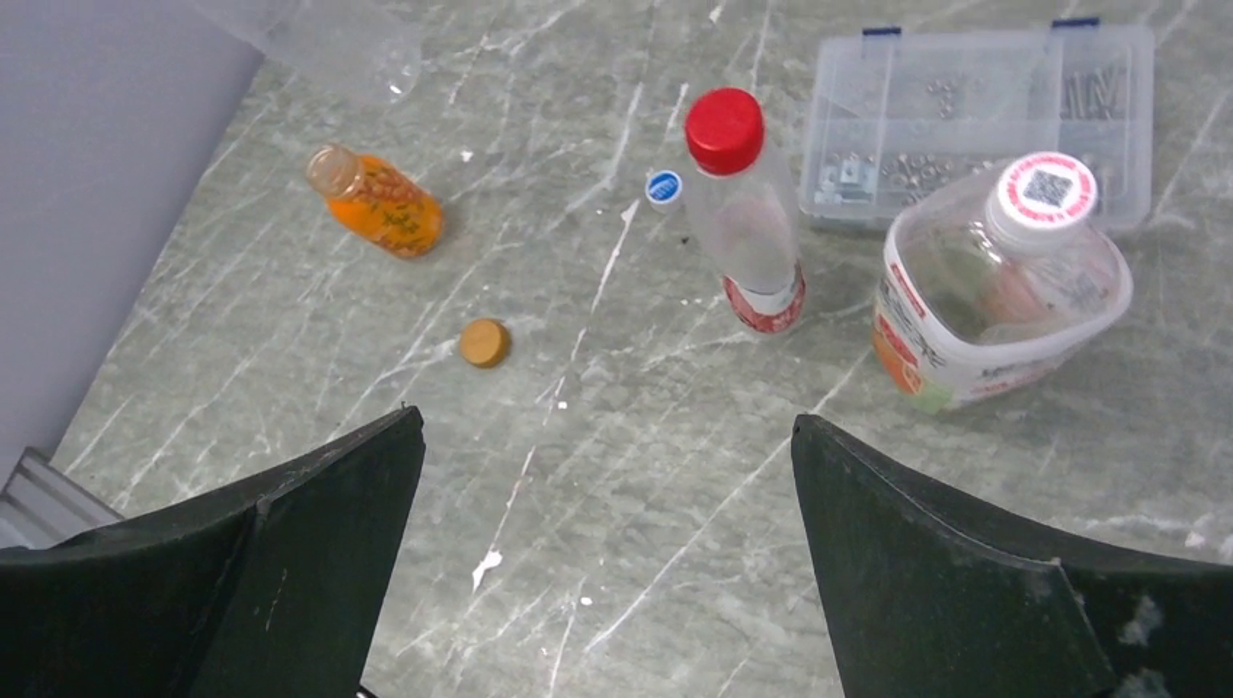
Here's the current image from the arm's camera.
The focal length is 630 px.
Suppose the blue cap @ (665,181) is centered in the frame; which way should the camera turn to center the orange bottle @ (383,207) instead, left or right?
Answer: left
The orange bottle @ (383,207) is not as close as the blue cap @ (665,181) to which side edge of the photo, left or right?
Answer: right
